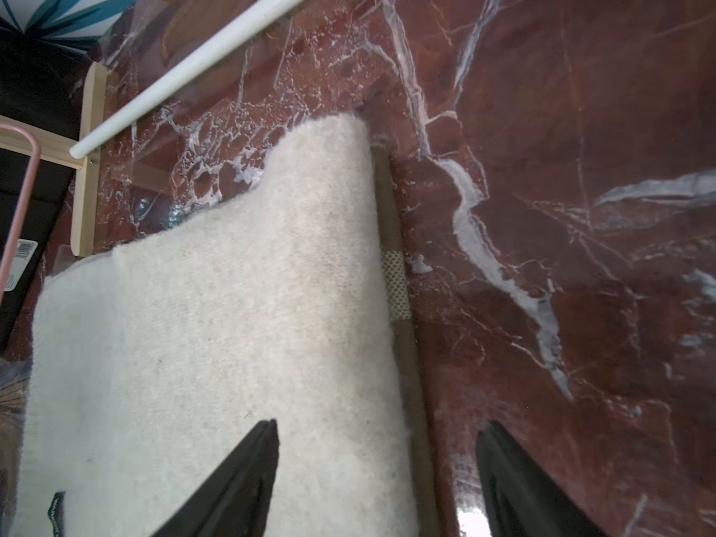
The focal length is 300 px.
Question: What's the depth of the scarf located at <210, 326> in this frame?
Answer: Approximately 19.9 cm.

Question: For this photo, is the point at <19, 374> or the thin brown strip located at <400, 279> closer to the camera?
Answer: It's the thin brown strip located at <400, 279>.

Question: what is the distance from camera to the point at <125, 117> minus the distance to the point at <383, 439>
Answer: by 18.0 cm

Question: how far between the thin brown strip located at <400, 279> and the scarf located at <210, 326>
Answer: Roughly 12.9 cm.

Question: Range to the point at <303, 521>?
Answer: About 14.6 cm from the camera.

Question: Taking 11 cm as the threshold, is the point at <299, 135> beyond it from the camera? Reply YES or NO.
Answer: YES.

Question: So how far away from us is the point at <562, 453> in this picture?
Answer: That's 11.5 cm.

